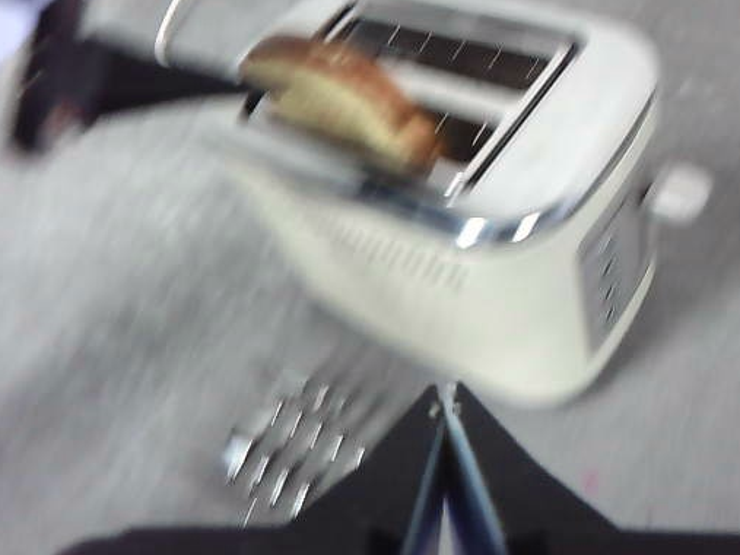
To bring the toaster to the bread, should the robot move it toward the left or the right side of the image?
[1] right
[2] left
[2]
Should the toaster go down or up in the frame in order to reach the bread?
[1] down
[2] up
[2]
